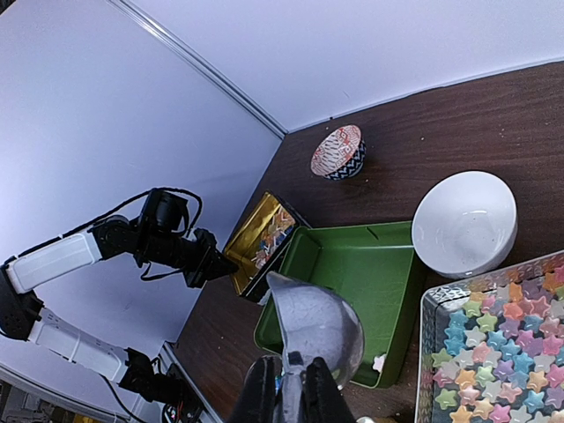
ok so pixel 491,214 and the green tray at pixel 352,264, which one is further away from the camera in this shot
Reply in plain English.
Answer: Seen from the camera, of pixel 491,214 and the green tray at pixel 352,264 the further one is the green tray at pixel 352,264.
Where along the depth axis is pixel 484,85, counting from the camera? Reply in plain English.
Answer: Looking through the camera, pixel 484,85 is about 0.405 meters away.
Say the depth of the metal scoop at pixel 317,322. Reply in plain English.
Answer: The range from the camera to the metal scoop at pixel 317,322 is 0.112 meters.
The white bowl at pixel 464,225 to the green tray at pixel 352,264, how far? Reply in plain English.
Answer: The segment joining the white bowl at pixel 464,225 and the green tray at pixel 352,264 has a length of 0.175 meters.
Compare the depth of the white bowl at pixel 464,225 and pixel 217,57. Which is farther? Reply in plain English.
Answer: In terms of distance to the camera, between the white bowl at pixel 464,225 and pixel 217,57 the larger belongs to pixel 217,57.
